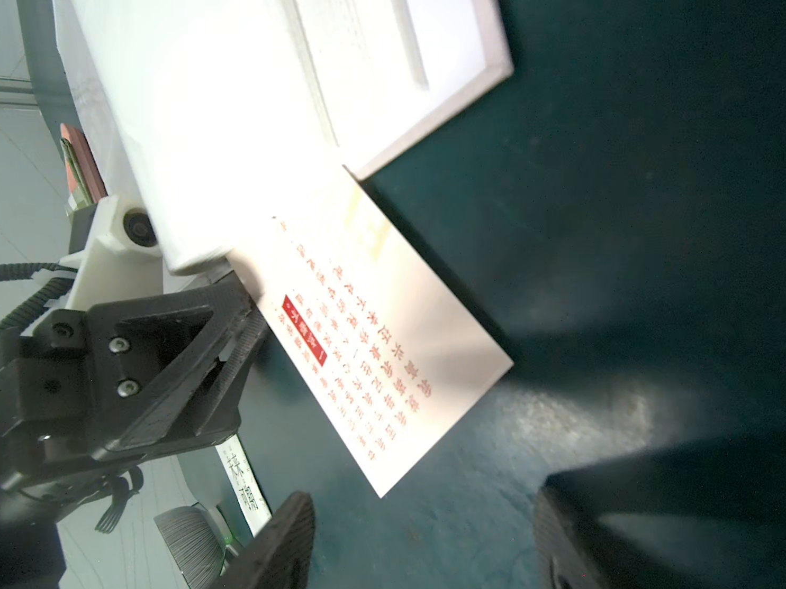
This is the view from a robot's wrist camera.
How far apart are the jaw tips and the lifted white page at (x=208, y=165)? roughly 15.0 cm
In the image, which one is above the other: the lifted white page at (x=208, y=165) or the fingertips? the lifted white page at (x=208, y=165)
